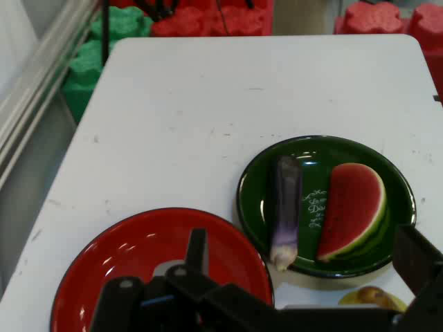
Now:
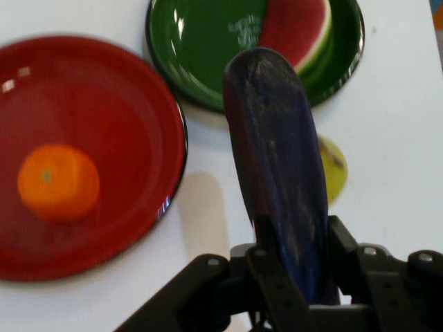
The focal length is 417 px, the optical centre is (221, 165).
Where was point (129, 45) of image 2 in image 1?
[222, 214]
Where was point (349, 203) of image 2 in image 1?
out of view
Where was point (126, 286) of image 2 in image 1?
out of view
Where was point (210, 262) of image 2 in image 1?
out of view
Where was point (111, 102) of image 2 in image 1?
[210, 260]
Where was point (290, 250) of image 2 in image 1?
out of view
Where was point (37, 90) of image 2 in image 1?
[154, 251]
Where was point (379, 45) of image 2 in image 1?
[429, 212]
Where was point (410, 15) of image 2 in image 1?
out of view
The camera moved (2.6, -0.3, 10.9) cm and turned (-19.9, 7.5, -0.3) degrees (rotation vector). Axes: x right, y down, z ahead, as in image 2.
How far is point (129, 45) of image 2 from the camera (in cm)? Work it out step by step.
Match in image 1: (222, 214)
Lens distortion: small
With the camera's turn undone = (222, 214) rotated by (19.9, -7.5, 0.3) degrees = (166, 67)
Shift in x = 166 - 129 = 37 px
Pixels from centre = 166 - 221 = -55 px
Depth = (focal length · move right - pixels from centre · move ahead) / shift = (417 · 2.6 - (-55) · 10.9) / 37 = (1084.2 - (-599.5)) / 37 = 1683.7 / 37 = 45.5 cm
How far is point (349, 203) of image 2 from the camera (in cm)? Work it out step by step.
Match in image 1: out of view, so can't triangulate
Estimated depth ≈ 39.2 cm
